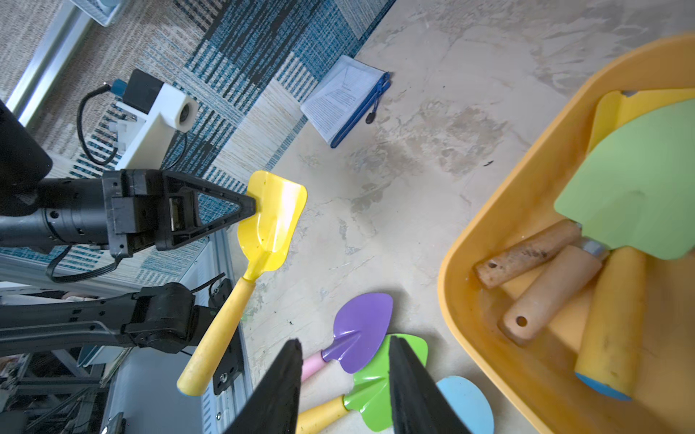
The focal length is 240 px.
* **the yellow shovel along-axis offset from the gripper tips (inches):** 6
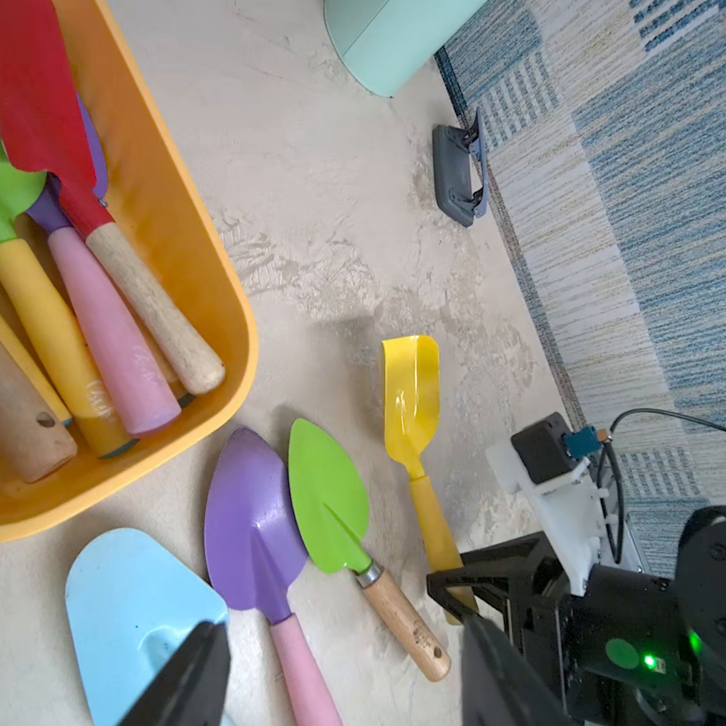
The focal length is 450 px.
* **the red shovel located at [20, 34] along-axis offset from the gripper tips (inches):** 7
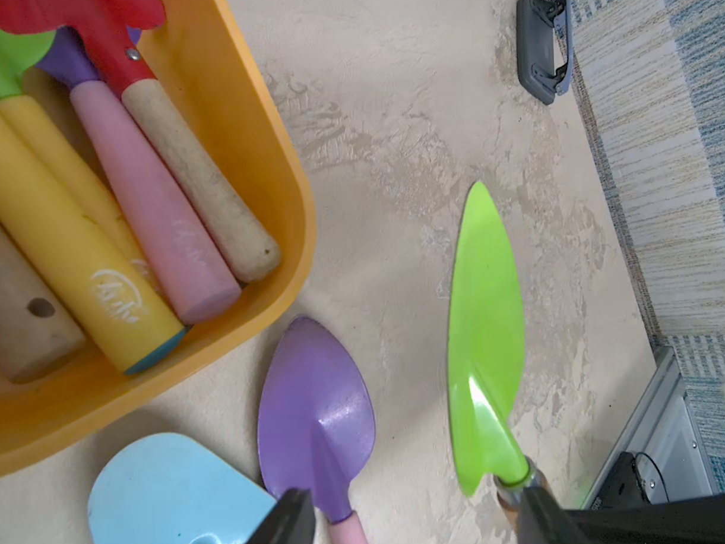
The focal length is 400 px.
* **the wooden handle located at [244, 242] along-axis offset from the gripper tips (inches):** 4
